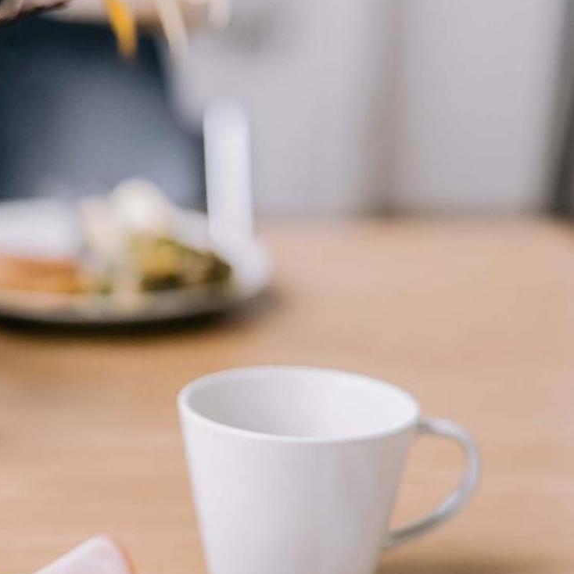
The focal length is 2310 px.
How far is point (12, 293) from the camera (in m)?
1.329
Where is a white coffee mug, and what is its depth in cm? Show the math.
Pixel: (303, 481)
Edge pixels: (188, 453), (457, 512)
Span in the image = √((457 - 188)² + (512 - 453)²) = 275 px
Physical span ≈ 10.3 cm
Depth = focal length · physical span / span in the image = 2310 · 10.3 / 275 = 86.5 cm
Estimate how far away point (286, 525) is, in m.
0.852
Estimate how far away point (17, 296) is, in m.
1.322
